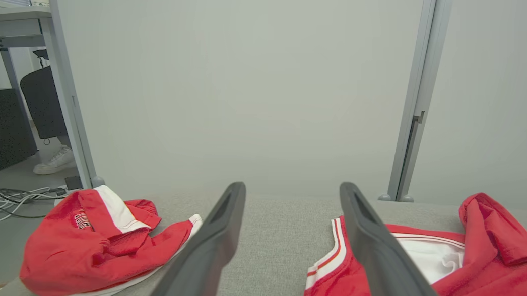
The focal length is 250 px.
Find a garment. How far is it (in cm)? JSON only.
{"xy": [92, 251], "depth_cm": 23.9}
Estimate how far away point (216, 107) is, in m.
0.703
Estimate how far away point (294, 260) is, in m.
0.304
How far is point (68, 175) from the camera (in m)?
1.305
